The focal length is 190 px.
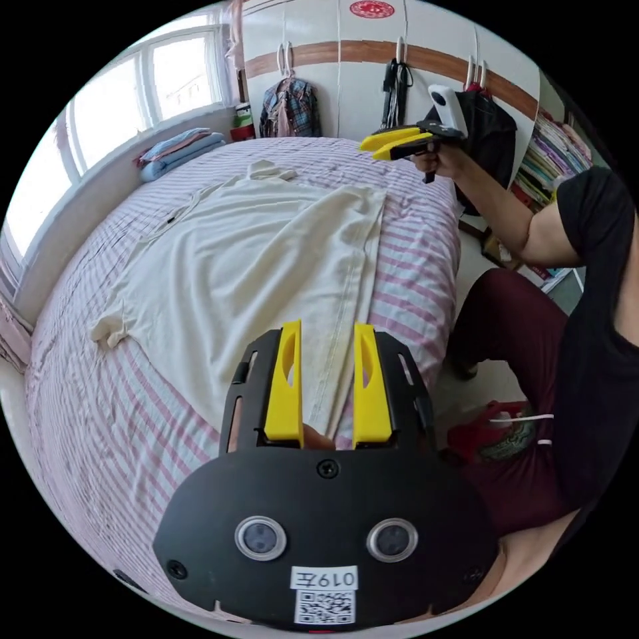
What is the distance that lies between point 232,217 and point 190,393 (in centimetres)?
30.3

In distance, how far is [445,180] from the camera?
41.6 cm

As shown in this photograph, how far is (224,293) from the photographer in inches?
8.38

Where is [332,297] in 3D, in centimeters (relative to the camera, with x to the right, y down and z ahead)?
(1.2, -2.8, 20.2)

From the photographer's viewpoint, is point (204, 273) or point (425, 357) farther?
point (204, 273)

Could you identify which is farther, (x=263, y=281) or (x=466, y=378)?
(x=466, y=378)

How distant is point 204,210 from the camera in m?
0.321

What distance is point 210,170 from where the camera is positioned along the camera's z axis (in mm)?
493

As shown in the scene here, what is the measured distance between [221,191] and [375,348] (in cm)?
51.5

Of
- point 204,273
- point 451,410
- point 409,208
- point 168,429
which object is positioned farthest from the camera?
point 451,410

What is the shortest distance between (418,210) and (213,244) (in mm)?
370

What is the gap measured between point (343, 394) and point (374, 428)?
10.0 centimetres

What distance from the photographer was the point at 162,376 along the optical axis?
0.570 ft

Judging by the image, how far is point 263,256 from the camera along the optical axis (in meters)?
0.230

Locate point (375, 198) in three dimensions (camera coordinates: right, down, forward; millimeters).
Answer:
(108, -249, 316)

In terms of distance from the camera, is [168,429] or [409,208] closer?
[168,429]

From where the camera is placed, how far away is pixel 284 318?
19.6cm

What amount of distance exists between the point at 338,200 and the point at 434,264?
0.191 m

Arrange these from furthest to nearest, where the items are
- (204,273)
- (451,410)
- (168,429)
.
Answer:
1. (451,410)
2. (204,273)
3. (168,429)

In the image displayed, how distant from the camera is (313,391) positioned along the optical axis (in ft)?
0.532

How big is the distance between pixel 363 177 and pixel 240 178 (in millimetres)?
326

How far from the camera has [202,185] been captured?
0.420 meters

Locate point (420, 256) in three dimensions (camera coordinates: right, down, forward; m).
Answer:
(0.132, -0.089, 0.222)
